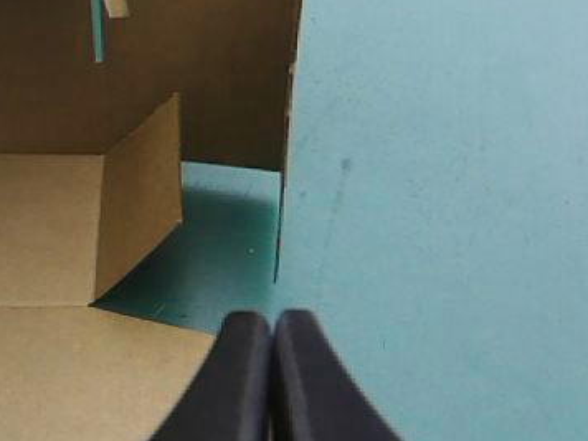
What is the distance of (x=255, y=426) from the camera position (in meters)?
0.090

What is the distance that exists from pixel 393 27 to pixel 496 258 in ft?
0.687

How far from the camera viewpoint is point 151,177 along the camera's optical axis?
41.3 centimetres

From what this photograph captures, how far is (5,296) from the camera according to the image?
41.0cm

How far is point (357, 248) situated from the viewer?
46.1 centimetres

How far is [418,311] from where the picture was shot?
44.0 cm

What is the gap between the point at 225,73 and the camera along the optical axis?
0.409m

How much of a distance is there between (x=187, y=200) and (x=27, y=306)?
10.8 centimetres

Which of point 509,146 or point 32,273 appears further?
point 509,146

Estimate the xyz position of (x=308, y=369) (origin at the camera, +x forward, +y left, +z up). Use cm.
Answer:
(10.1, -0.2, -1.8)

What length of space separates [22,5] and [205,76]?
0.312 ft

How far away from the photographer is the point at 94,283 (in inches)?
16.51

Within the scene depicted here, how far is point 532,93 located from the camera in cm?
56.3

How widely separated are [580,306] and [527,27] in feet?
0.808

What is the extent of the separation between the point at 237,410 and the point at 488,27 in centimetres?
56.0

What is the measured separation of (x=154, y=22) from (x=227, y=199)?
12.5cm

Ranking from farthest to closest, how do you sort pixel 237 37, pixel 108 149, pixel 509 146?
pixel 509 146, pixel 108 149, pixel 237 37

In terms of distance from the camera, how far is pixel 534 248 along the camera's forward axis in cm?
47.7

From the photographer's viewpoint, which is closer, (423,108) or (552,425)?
(552,425)

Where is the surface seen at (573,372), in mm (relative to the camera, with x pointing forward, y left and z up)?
(429, -141, -76)

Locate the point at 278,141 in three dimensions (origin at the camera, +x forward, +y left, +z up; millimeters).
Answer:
(447, 9, 44)

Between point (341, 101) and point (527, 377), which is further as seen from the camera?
point (341, 101)

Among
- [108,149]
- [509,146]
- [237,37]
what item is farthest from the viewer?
[509,146]
